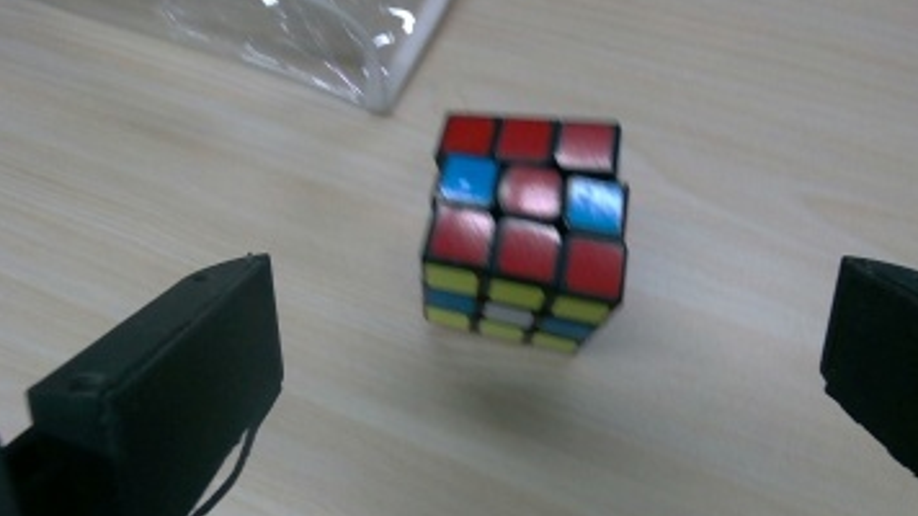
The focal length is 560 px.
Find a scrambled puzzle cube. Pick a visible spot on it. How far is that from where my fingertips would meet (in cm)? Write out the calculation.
Where the fingertips would meet: pixel (543, 267), depth ≈ 11.2 cm
Scrambled puzzle cube: pixel (527, 233), depth ≈ 15.7 cm
Forward = object depth - fingertip depth = 15.7 - 11.2 = 4.5 cm
Right of the fingertips ≈ -0.1 cm
Down from the fingertips ≈ -0.7 cm
Distance = sqrt(forward^2 + right^2 + down^2) = sqrt(4.5^2 + (-0.1)^2 + (-0.7)^2) = 4.6 cm
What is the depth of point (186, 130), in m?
0.250
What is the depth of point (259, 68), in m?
0.267
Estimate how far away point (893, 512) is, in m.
0.178
